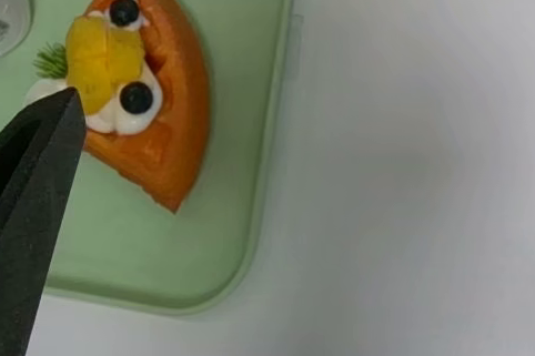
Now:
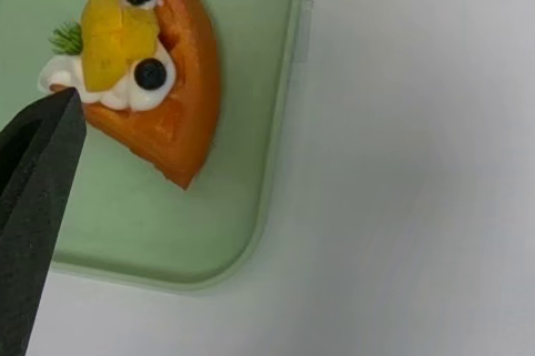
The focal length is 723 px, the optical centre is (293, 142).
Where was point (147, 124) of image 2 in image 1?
[134, 148]
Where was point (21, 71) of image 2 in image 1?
[9, 91]
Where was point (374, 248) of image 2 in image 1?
[368, 270]
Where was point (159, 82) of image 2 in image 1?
[145, 106]
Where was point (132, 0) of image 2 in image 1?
[117, 21]
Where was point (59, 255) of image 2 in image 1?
[50, 278]
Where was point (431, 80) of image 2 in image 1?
[423, 97]
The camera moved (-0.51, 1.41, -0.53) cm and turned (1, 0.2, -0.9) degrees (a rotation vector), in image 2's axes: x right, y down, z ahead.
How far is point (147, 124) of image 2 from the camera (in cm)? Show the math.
Same point in image 1: (134, 148)
Lens distortion: small
Without the rotation = (134, 148) rotated by (-1, -0.2, 0.9) degrees = (131, 158)
Disparity in y = 158 - 124 = 34 px
Pixels from centre = 158 - 142 = 16 px
Depth = (focal length × move down - pixels from centre × move ahead) / disparity = (723 × 1.41 - 16 × (-0.53)) / 34 = (1019.43 - (-8.48)) / 34 = 1027.91 / 34 = 30.2 cm
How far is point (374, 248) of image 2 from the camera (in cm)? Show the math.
Same point in image 1: (368, 270)
Lens distortion: small
Without the rotation = (368, 270) rotated by (-1, -0.2, 0.9) degrees = (364, 284)
Disparity in y = 284 - 248 = 36 px
Pixels from centre = 284 - 142 = 142 px
Depth = (focal length × move down - pixels from centre × move ahead) / disparity = (723 × 1.41 - 142 × (-0.53)) / 36 = (1019.43 - (-75.26)) / 36 = 1094.69 / 36 = 30.4 cm
